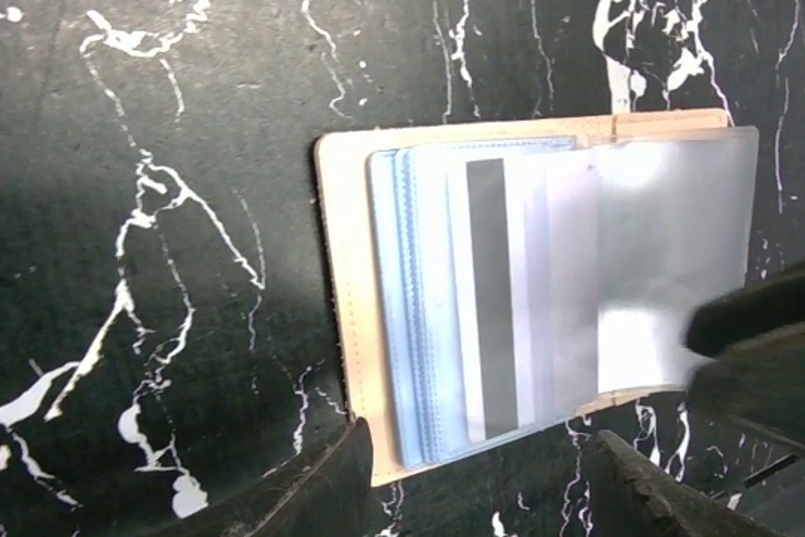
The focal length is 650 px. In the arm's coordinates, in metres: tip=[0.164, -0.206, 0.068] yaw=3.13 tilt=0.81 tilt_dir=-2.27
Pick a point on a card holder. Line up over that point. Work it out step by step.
Card holder: at (345, 295)
Going straight down, the gripper lands at: (387, 383)
Offset right in the image ≈ -0.009 m
Offset up in the image ≈ 0.027 m
Image right, in the arm's axes = (cos(yaw), sin(yaw)) = (cos(3.13), sin(3.13)) = (-1.000, 0.012)
Image up, in the arm's axes = (-sin(yaw), cos(yaw)) = (-0.012, -1.000)
Move = offset right × image right + offset up × image up = -0.009 × (-1.000, 0.012) + 0.027 × (-0.012, -1.000) = (0.009, -0.027) m
Goal = tip + move = (0.164, -0.206) + (0.009, -0.027) = (0.173, -0.233) m
Distance to move = √(0.009² + (-0.027)²) = 0.028 m
Lined up already (within 0.02 m)? 0.028 ≥ 0.02, so no
